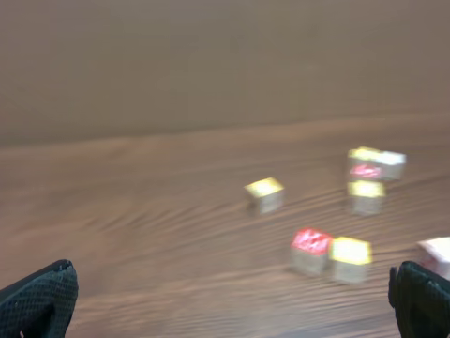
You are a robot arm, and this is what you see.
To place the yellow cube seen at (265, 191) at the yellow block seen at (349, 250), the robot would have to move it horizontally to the right in the image.
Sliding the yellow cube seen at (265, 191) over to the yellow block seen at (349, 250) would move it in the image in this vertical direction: down.
